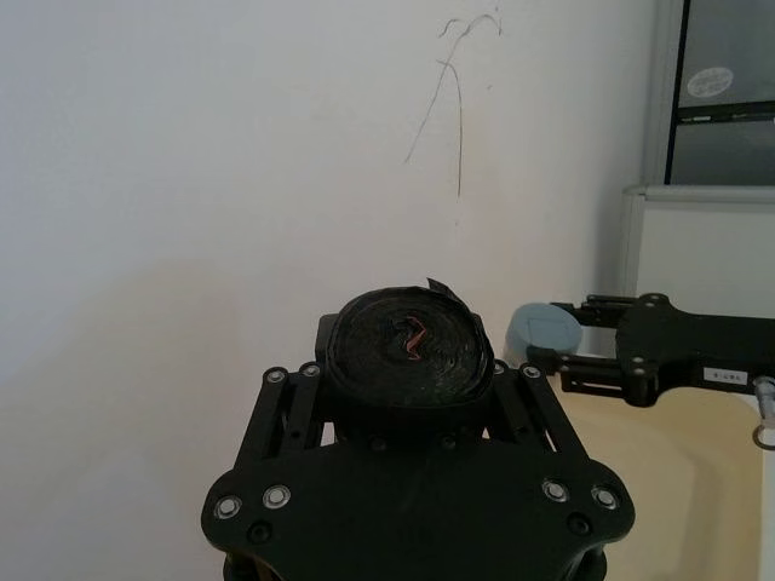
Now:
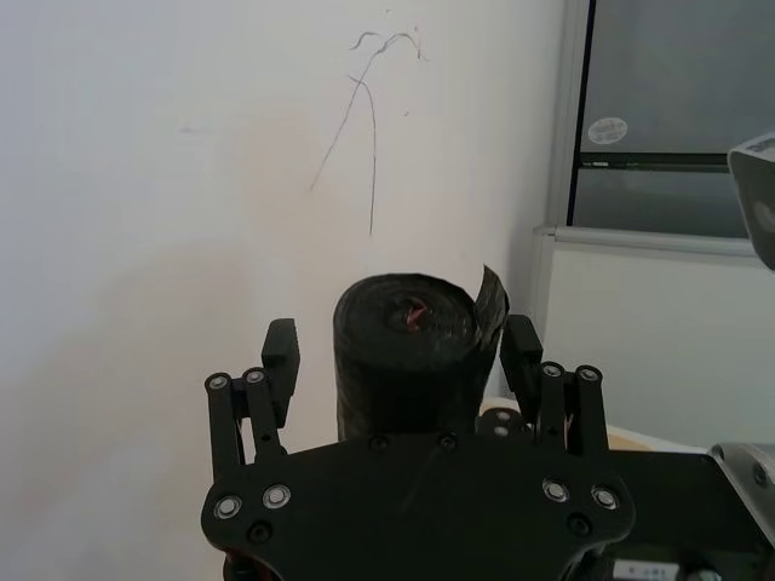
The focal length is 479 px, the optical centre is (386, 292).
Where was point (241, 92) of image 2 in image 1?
[353, 86]
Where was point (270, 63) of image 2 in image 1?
[374, 59]
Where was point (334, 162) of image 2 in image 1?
[426, 137]
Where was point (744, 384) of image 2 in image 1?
out of view
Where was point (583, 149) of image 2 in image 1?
[681, 104]
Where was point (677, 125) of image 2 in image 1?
out of view
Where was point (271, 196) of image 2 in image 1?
[377, 169]
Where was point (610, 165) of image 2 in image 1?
[713, 118]
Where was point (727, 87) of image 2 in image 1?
out of view
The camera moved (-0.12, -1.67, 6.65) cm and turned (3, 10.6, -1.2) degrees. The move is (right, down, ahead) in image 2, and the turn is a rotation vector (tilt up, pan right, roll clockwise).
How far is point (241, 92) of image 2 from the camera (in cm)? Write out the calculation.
Match in image 1: (353, 86)
Lens distortion: small
Corrected for the turn = (353, 86) rotated by (-3, -10.6, 1.2) degrees = (268, 108)
Parallax in x = 268 - 241 = 27 px
Pixels from centre = 268 - 386 = -118 px
Depth = (focal length * move right - pixels from centre * move ahead) / parallax = (479 * (-0.12) - (-118) * 6.65) / 27 = (-57.48 - (-784.7)) / 27 = 727.22 / 27 = 26.9 cm
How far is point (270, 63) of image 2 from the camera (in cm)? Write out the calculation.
Match in image 1: (374, 59)
Lens distortion: small
Corrected for the turn = (374, 59) rotated by (-3, -10.6, 1.2) degrees = (290, 84)
Parallax in y = 84 - 63 = 21 px
Pixels from centre = 84 - 292 = -208 px
Depth = (focal length * move down - pixels from centre * move ahead) / parallax = (479 * (-1.67) - (-208) * 6.65) / 21 = (-799.93 - (-1383.2)) / 21 = 583.27 / 21 = 27.8 cm
